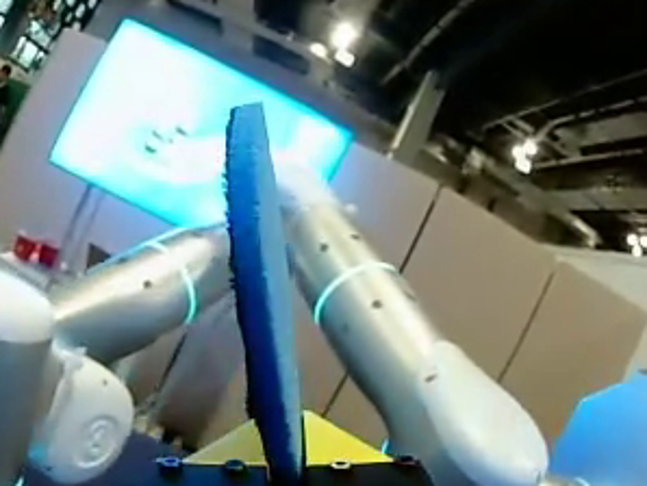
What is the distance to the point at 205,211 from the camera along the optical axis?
171.5cm

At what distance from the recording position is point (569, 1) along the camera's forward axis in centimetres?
406.7

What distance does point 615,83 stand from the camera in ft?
15.298

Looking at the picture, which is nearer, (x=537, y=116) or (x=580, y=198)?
(x=537, y=116)

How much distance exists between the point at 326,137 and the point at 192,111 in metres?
0.533

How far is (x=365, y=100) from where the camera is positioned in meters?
7.648

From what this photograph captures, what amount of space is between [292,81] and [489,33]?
3638 mm

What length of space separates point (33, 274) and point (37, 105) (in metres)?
1.042

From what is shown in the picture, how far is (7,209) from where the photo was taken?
206.0 cm

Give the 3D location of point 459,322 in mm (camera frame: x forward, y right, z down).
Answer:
(2218, 684, 397)

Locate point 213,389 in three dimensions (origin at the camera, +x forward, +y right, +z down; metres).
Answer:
(2.148, -0.535, 0.728)

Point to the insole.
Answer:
[257,272]

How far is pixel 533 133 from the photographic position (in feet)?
21.275

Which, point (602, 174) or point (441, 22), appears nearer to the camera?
point (441, 22)

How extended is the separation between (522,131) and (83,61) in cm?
634.0

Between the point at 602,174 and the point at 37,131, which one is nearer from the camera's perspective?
the point at 37,131

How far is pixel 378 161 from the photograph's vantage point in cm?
213.3

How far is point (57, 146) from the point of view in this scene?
151.5 cm
